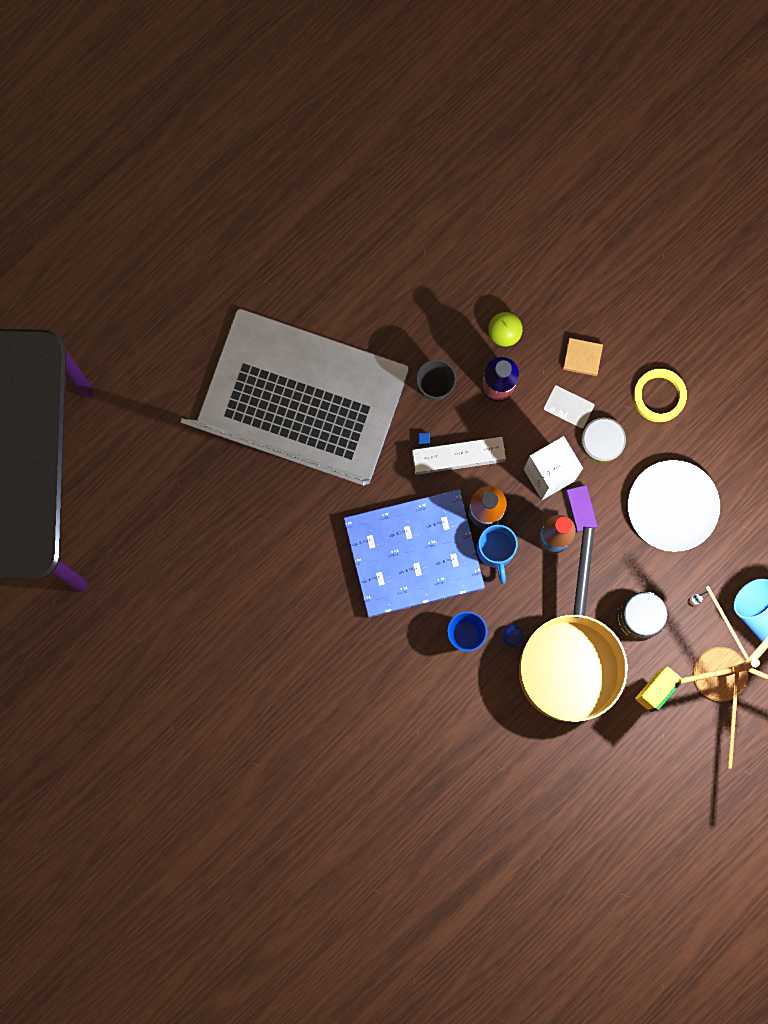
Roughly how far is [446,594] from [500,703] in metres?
0.234

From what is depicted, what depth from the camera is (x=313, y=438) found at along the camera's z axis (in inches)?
174.53

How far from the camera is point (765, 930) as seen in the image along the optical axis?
14.231 feet

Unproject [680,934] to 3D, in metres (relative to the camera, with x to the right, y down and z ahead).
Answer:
(0.564, 0.803, 4.336)

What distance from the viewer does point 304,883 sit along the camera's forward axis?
14.252ft

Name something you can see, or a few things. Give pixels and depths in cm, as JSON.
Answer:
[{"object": "box", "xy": [414, 553], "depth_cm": 439.2}, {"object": "ball", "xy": [513, 635], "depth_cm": 435.9}]

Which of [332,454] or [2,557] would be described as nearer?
[2,557]

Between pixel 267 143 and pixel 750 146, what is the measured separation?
957 millimetres

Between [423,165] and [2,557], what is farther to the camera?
[423,165]

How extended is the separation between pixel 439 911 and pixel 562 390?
1034 mm

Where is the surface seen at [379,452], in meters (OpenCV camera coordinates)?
(-0.009, -0.116, 4.432)

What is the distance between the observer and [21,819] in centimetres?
435.6

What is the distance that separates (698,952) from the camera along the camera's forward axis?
14.213ft

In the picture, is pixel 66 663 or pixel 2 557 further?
pixel 66 663

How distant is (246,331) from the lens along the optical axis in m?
4.459

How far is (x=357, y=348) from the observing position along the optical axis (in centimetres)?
445.7

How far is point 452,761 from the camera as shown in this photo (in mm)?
4373

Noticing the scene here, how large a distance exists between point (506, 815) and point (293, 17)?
163.1 cm
